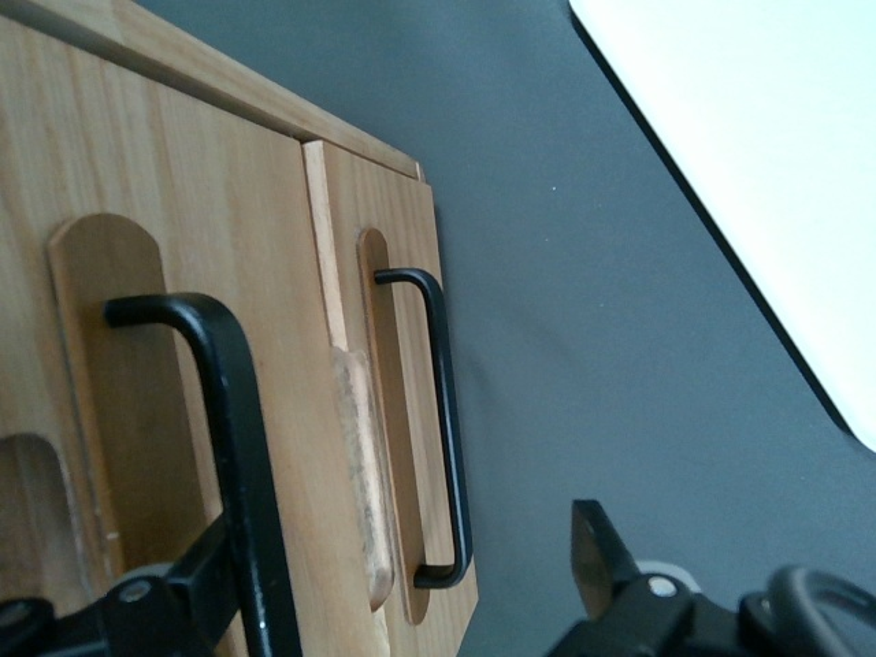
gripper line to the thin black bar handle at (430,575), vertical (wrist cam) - down 9 centimeters
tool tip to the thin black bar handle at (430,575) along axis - 11 centimeters
